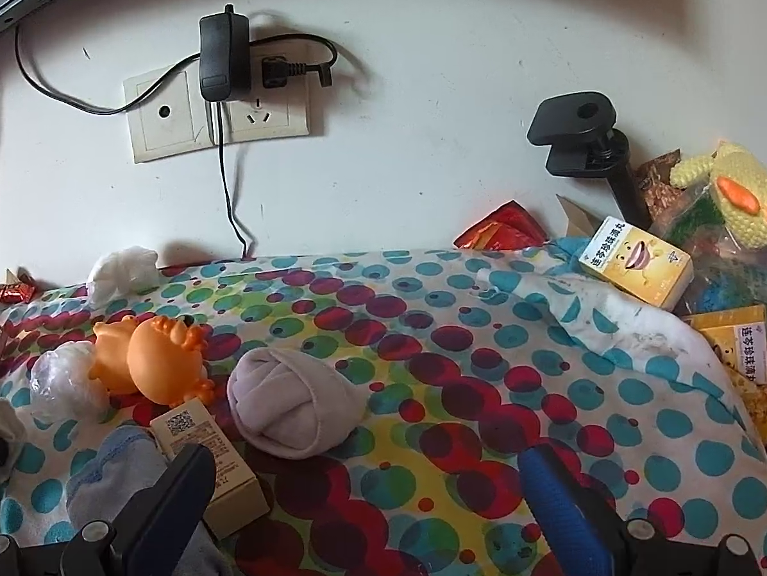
Turn this picture through a full turn: is the orange rubber toy then on the right or left of it?
=> left
If a laser pointer's dot moved from the rolled grey sock @ (x=293, y=408) to the orange rubber toy on a screen displaying this picture, would it travel right or left?
=> left
